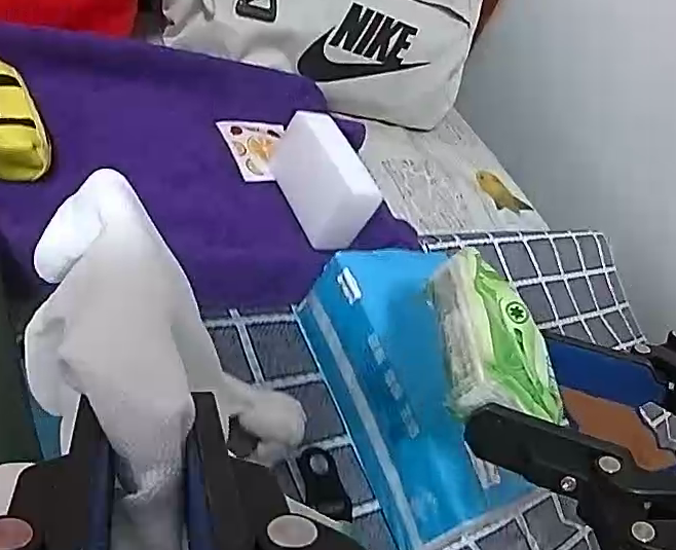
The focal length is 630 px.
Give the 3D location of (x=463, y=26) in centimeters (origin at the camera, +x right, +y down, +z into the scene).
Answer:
(14.1, -24.5, 60.3)

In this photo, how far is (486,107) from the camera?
0.835 m

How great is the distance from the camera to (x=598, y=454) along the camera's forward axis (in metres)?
0.168

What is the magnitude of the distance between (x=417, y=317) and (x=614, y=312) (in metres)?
0.356

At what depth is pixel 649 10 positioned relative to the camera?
63.6 cm

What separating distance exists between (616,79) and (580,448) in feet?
2.117

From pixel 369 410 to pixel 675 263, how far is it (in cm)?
52.6

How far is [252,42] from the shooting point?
0.473m

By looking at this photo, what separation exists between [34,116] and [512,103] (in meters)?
0.644

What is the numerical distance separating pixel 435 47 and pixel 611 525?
1.665 ft

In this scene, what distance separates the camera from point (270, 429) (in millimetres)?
292

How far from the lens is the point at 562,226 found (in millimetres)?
776

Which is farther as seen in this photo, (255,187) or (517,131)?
(517,131)

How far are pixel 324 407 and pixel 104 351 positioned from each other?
245mm

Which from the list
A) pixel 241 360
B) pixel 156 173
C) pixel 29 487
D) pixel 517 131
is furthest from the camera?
pixel 517 131

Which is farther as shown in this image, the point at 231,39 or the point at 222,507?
the point at 231,39

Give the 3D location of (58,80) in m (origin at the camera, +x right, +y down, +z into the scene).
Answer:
(-0.191, -0.138, 0.397)

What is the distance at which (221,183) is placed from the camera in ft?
1.352

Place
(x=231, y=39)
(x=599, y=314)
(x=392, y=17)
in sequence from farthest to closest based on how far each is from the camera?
(x=599, y=314)
(x=392, y=17)
(x=231, y=39)

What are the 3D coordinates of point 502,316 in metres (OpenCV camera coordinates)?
(0.058, 0.014, 0.215)

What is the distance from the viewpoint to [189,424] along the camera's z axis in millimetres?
104

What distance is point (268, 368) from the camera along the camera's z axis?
336 mm

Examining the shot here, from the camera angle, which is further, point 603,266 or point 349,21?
point 603,266
